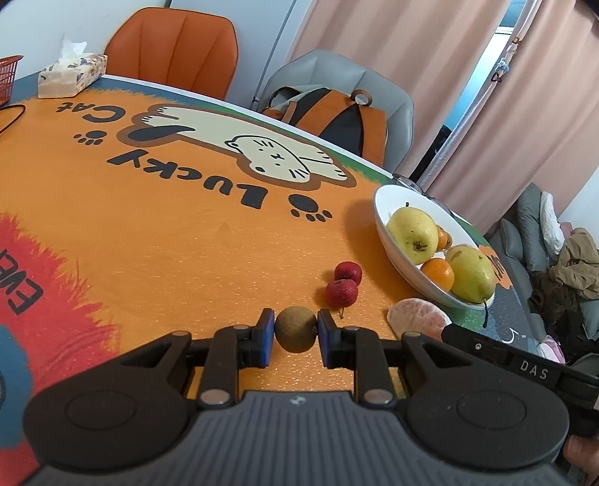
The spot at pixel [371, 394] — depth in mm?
about 61 millimeters
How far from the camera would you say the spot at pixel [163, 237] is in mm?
about 207 millimeters
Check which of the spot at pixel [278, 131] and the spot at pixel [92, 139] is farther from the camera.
the spot at pixel [278, 131]
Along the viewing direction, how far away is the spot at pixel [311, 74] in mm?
about 739 millimeters
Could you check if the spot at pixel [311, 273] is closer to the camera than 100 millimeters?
no
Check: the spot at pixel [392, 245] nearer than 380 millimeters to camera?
yes
